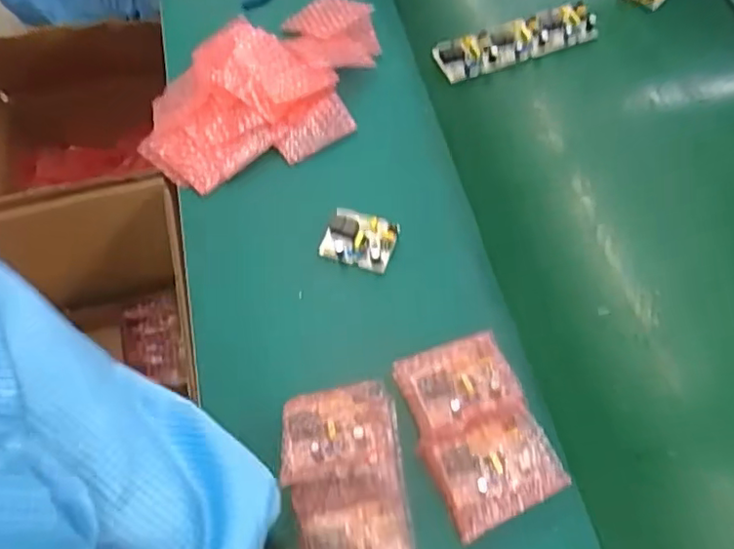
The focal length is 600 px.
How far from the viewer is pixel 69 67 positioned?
53.72 inches

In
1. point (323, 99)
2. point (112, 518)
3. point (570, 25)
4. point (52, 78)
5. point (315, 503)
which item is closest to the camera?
point (112, 518)

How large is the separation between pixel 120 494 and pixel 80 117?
51.97 inches

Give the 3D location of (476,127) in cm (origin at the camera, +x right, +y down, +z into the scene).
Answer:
(15.9, -21.3, 87.3)

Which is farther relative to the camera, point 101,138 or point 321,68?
point 101,138

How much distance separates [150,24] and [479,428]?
3.654 ft

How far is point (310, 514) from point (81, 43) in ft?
3.947

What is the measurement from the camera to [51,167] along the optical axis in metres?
1.491

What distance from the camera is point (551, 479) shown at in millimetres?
526

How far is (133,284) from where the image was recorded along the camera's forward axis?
901mm

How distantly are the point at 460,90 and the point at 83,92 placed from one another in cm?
97.7

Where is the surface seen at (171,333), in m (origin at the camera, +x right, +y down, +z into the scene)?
(-0.308, 0.094, 0.938)

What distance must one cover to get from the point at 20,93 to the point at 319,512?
4.288ft

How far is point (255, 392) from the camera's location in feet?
3.287

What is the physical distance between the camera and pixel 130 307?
36.42 inches

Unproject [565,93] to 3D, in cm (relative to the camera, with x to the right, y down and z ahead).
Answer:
(30.9, -28.2, 93.9)

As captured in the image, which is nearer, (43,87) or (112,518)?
(112,518)

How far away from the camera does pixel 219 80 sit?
30.77 inches

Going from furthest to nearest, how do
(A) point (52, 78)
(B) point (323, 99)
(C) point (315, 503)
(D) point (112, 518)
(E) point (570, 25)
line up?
(A) point (52, 78) > (E) point (570, 25) > (B) point (323, 99) > (C) point (315, 503) > (D) point (112, 518)

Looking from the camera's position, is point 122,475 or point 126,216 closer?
point 122,475

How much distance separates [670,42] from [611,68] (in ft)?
0.413

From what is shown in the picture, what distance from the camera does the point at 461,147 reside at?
89.1 centimetres

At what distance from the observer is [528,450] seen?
54.0 centimetres
